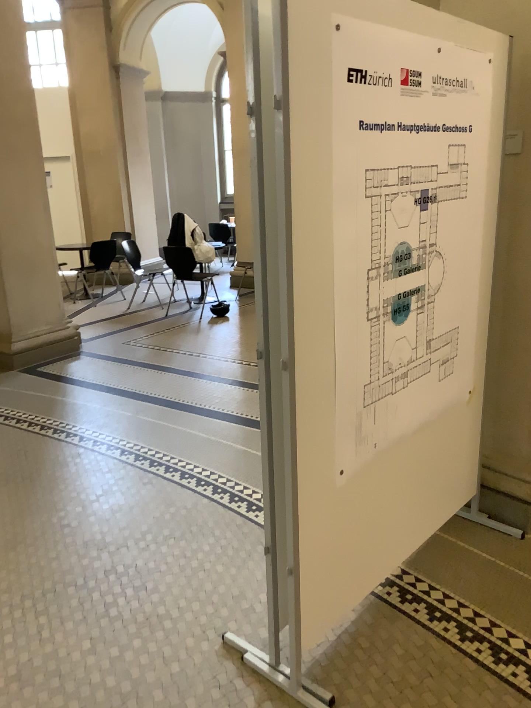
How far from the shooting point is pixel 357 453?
1.79 meters

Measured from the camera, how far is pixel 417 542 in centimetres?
226

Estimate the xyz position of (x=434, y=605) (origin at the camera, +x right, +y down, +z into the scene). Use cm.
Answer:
(60, 91, 211)

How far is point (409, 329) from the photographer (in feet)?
6.21

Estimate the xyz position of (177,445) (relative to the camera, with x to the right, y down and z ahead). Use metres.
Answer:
(-0.53, 0.55, 3.48)

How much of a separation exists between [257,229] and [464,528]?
1.75m

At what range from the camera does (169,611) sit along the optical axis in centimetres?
214

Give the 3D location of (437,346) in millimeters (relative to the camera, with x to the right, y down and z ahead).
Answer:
(597, -22, 2068)

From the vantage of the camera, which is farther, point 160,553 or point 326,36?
point 160,553

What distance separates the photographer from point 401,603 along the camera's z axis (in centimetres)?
213

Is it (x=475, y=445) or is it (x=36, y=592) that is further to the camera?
(x=475, y=445)

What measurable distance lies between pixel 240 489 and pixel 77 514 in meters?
0.79

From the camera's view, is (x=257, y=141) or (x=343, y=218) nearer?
(x=257, y=141)

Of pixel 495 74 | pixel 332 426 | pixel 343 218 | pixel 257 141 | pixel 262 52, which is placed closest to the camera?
pixel 262 52

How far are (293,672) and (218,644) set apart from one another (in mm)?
330

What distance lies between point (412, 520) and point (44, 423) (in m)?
2.66

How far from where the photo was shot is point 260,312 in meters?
1.57

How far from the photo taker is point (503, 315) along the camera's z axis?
8.03 feet

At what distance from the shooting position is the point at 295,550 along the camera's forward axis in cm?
163

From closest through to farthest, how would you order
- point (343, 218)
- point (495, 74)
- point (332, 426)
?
point (343, 218)
point (332, 426)
point (495, 74)

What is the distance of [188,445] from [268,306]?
2084mm

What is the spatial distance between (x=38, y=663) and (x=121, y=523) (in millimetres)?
809

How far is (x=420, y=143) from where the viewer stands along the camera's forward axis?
5.78 ft
